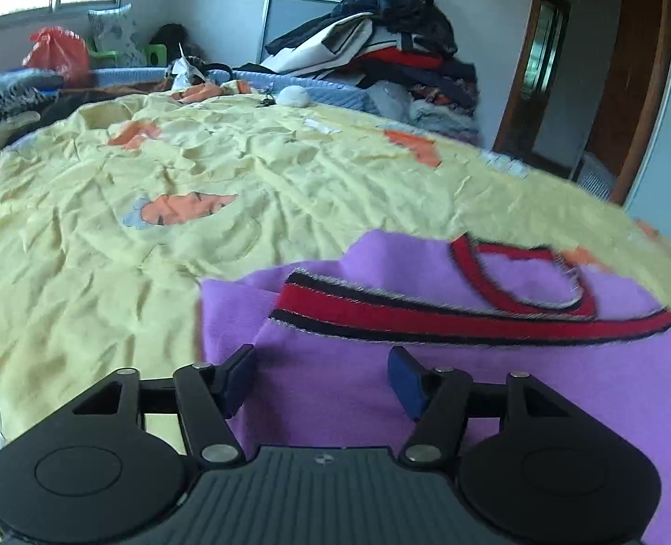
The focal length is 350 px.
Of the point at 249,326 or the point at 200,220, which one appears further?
the point at 200,220

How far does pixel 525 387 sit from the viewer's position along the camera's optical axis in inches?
3.28

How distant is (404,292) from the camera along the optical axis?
0.212 metres

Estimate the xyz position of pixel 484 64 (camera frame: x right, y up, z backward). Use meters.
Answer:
(0.999, 1.373, -1.839)

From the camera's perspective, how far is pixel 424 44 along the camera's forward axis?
147.8 centimetres

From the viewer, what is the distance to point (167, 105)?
1.557 feet

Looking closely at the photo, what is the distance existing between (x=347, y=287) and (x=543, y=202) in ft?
1.380

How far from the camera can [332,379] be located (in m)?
0.156

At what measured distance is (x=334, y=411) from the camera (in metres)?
0.143

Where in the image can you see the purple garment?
(490,379)

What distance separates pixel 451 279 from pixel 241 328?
151mm

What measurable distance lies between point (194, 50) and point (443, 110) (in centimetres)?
192.1

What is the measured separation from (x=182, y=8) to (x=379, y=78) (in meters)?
1.823

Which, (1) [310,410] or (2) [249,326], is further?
(2) [249,326]

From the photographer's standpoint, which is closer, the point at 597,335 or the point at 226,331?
the point at 226,331

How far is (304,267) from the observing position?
0.221m

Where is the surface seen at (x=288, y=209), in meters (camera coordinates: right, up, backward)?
(-0.040, 0.054, -0.289)

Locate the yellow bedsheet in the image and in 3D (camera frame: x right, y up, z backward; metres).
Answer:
[142,262], at (-0.127, 0.006, -0.203)

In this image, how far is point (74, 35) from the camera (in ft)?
2.639
